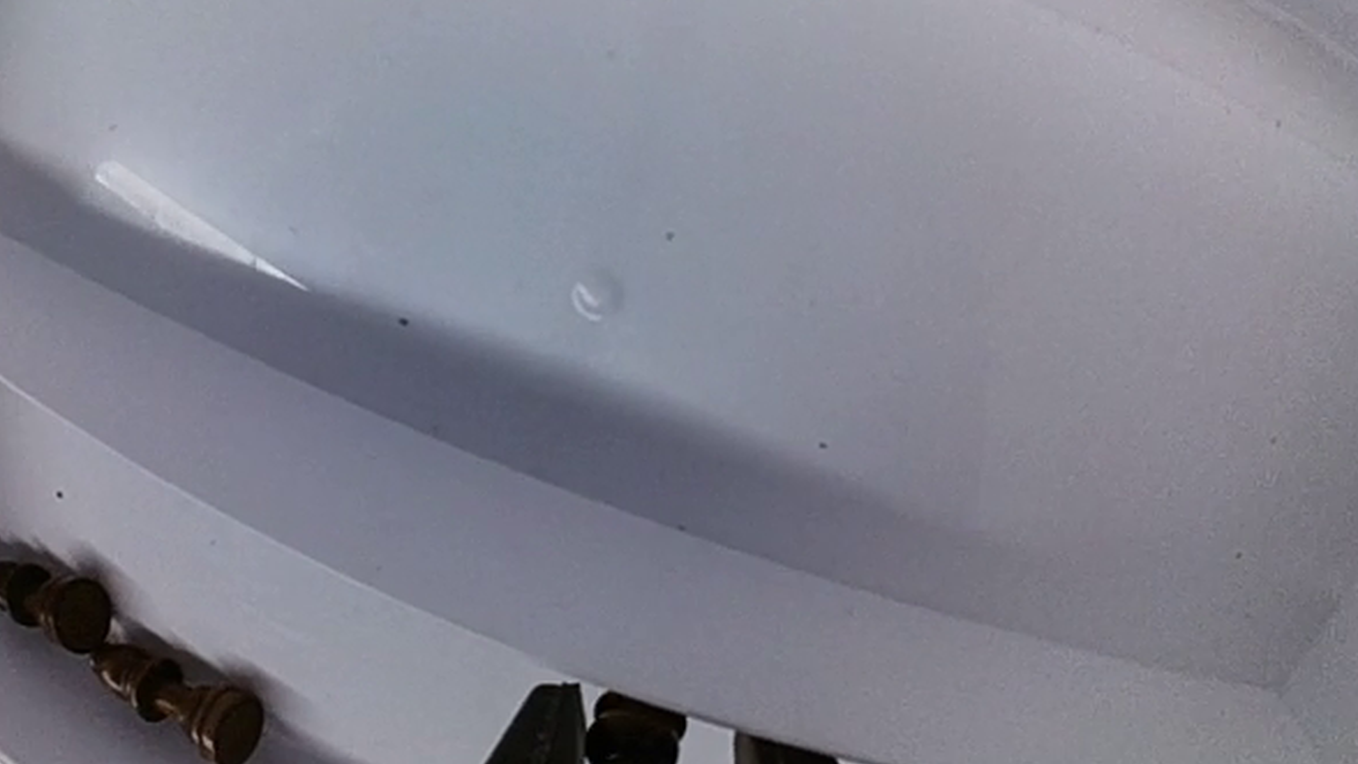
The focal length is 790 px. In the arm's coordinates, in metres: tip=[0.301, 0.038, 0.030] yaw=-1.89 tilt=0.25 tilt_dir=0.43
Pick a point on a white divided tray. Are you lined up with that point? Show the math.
White divided tray: at (673, 241)
Spot straight below the gripper: (660, 725)
Error right in the picture ~ 0.000 m
Error up in the picture ~ 0.060 m
Picture right, in the arm's axes = (cos(yaw), sin(yaw)) = (cos(-1.89), sin(-1.89)) = (-0.314, -0.949)
Picture up, in the arm's axes = (-sin(yaw), cos(yaw)) = (0.949, -0.314)
Move = error right * picture right + error up * picture up = 0.000 * (-0.314, -0.949) + 0.060 * (0.949, -0.314) = (0.057, -0.019) m
New position = tip + move = (0.301, 0.038) + (0.057, -0.019) = (0.358, 0.019) m
Length of the move = sqrt(0.057**2 + (-0.019)**2) = 0.060 m
Lined up (within 0.02 m)? 0.060 >= 0.02, so no
